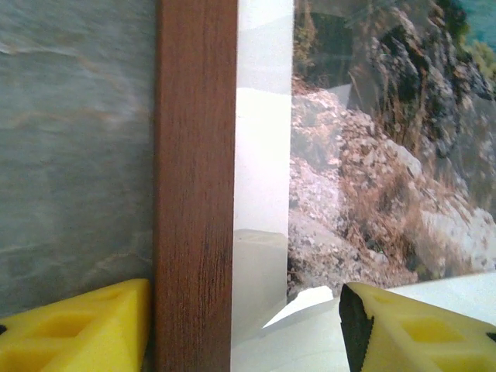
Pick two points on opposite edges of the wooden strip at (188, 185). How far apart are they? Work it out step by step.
Physical span: about 2.1 cm
Endpoints: (155, 185), (233, 186)
Span in the image = sqrt((233 - 155)^2 + (186 - 185)^2) = 78 px
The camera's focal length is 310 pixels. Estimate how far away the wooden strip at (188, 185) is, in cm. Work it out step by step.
Distance = focal length * physical span / span in the image = 310 * 2.1 / 78 = 8.3 cm
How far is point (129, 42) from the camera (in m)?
0.09
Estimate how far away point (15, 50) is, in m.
0.08
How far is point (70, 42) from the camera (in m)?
0.08
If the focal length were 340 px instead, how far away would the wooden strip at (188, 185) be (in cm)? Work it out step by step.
Distance = focal length * physical span / span in the image = 340 * 2.1 / 78 = 9.2 cm
